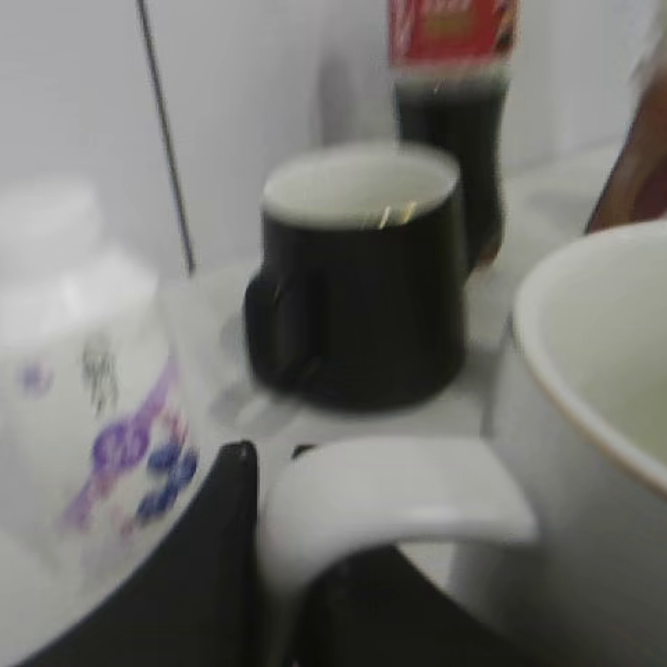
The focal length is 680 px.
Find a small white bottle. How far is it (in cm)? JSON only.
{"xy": [72, 336], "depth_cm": 19.3}
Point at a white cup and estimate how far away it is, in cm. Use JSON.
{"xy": [570, 507], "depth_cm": 7.0}
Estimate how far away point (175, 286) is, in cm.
40.8
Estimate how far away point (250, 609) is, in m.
0.08
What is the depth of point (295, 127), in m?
0.41
